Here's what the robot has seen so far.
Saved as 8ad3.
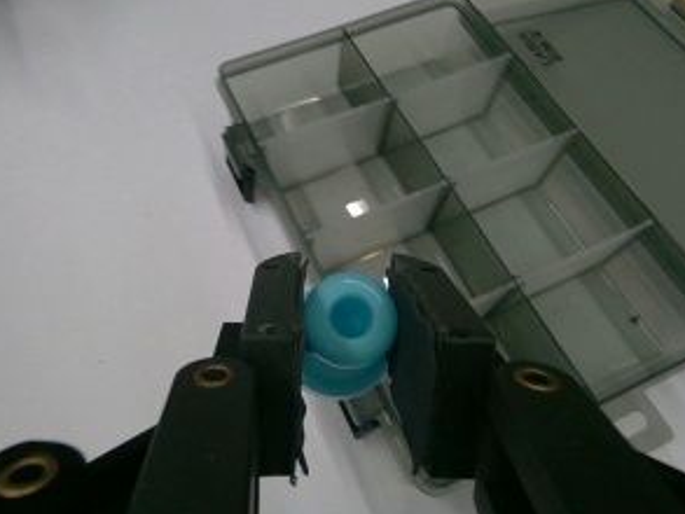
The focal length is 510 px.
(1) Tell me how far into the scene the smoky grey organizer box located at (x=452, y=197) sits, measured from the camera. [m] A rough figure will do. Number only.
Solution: 0.21
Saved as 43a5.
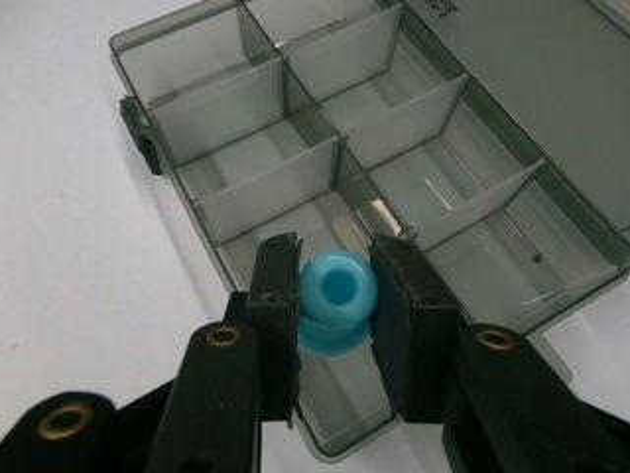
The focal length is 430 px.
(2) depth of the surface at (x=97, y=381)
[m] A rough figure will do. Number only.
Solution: 0.17
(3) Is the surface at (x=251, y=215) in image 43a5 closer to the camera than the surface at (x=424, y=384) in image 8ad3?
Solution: no
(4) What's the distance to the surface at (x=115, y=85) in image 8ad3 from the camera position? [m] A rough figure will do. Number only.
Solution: 0.27
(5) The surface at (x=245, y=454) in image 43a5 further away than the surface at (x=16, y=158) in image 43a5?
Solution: no
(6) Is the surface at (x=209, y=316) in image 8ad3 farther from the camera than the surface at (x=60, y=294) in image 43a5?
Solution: yes
